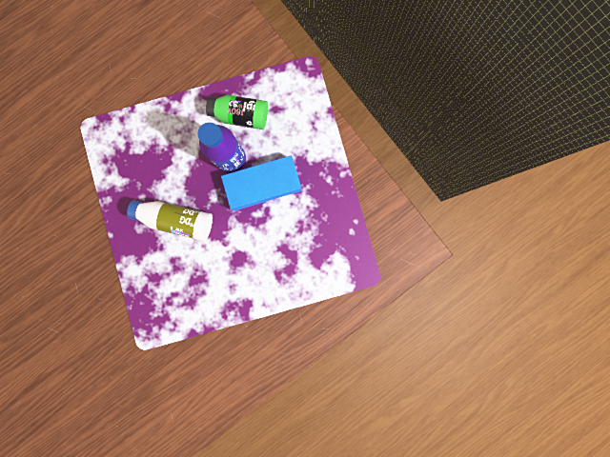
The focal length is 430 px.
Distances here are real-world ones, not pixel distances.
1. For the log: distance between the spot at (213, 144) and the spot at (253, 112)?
0.132 m
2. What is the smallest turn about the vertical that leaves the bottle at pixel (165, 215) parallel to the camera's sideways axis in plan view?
13 degrees
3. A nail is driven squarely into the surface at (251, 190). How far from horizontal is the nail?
90 degrees
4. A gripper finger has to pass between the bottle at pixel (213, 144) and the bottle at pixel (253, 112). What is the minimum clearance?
0.024 m
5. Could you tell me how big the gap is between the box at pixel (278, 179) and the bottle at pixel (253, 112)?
0.055 m
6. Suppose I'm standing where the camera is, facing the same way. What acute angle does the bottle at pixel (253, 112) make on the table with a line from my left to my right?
9 degrees
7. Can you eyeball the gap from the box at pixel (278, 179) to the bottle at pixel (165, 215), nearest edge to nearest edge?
0.033 m
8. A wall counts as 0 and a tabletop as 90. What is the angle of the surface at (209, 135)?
90 degrees
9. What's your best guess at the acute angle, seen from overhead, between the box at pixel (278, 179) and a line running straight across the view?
16 degrees
